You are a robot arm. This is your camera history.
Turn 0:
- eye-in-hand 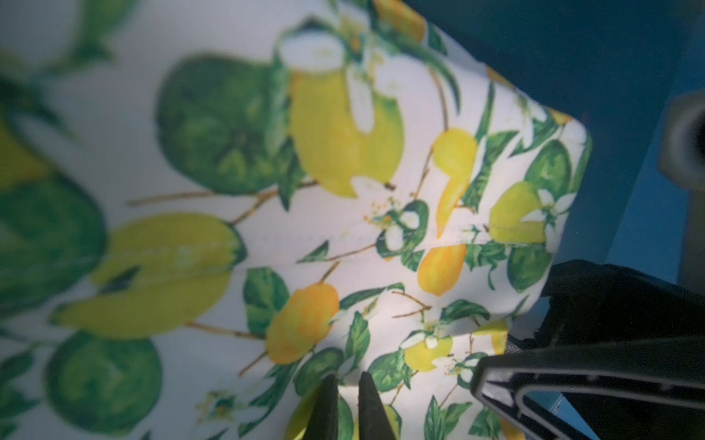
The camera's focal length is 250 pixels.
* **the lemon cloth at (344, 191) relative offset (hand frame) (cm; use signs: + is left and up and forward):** (+0.0, +6.8, -0.2)
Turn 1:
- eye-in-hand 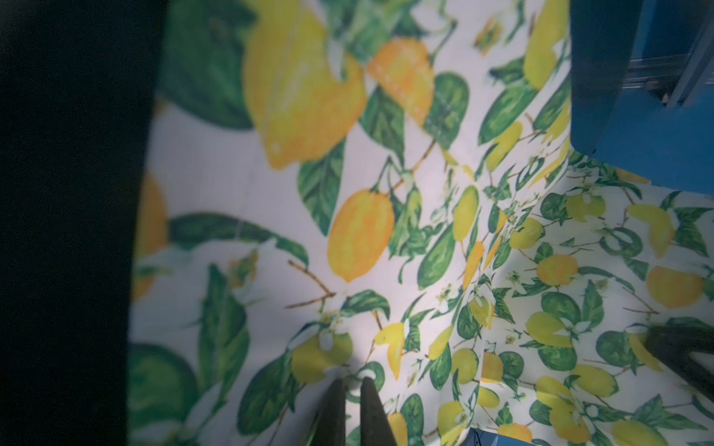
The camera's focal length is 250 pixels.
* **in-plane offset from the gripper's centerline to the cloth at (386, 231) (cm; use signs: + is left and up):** (-1.2, +5.2)
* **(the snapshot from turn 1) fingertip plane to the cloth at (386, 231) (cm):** 1.1
